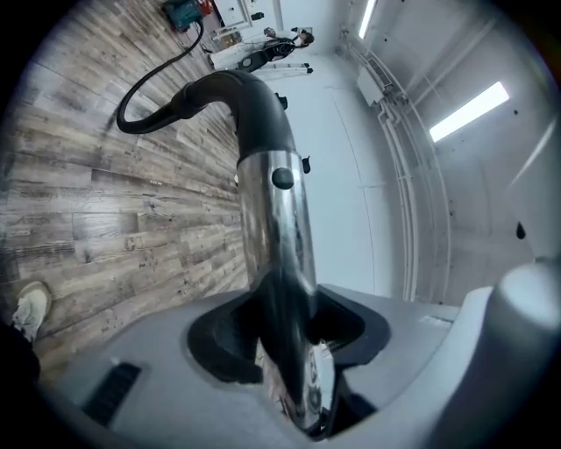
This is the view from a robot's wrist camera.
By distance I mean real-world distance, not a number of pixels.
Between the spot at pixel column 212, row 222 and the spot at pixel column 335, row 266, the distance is 7 feet.
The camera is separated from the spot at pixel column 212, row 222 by 4 feet.
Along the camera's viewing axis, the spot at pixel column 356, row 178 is 8 feet out.
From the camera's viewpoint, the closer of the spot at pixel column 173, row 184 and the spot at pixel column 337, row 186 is the spot at pixel column 173, row 184.
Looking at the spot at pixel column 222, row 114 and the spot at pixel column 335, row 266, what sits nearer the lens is the spot at pixel column 222, row 114.
